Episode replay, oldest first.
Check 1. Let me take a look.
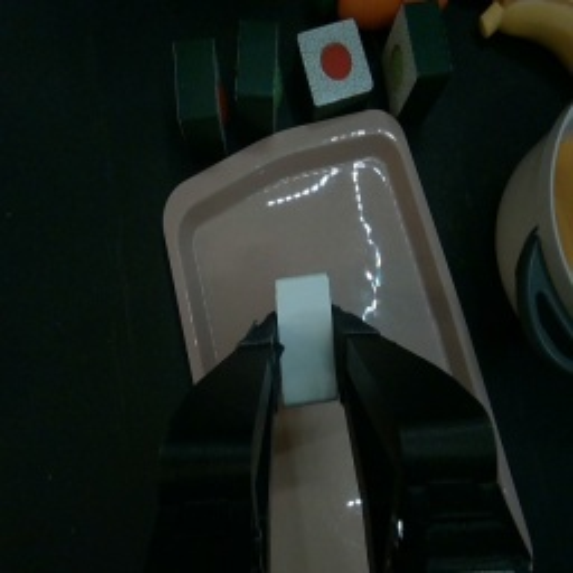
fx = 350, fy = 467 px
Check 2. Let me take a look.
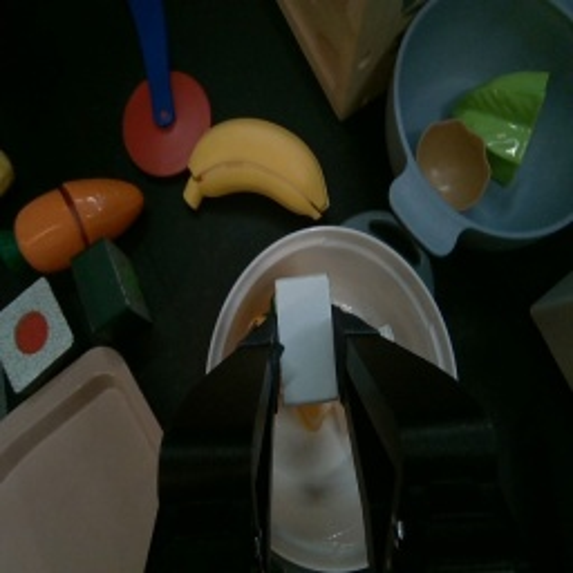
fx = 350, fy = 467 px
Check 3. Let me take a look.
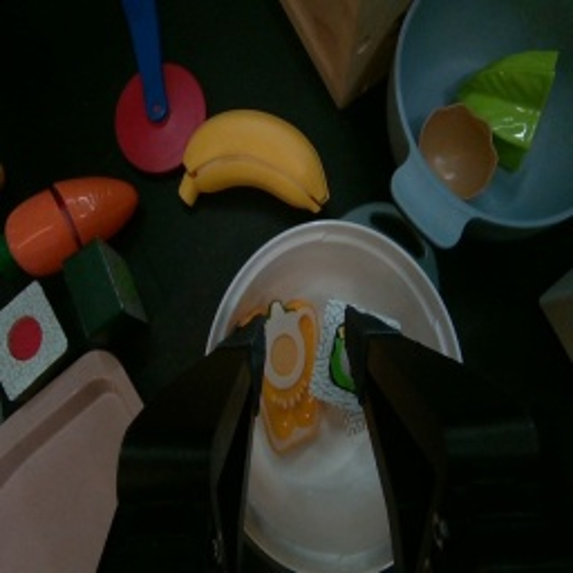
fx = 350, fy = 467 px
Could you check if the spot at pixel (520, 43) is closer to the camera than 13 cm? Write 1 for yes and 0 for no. 0
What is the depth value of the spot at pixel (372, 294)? 19.9 cm
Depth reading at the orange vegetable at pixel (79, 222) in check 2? 21.4 cm
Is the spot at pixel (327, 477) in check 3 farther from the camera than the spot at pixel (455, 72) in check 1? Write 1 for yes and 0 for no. 0
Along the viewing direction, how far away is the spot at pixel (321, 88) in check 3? 24.9 cm
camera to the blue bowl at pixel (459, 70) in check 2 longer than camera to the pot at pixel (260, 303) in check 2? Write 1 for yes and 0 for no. 1
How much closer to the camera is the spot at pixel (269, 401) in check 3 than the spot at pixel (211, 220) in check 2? 6.3 cm
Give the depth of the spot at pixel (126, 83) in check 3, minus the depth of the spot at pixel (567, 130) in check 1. 6.3 cm
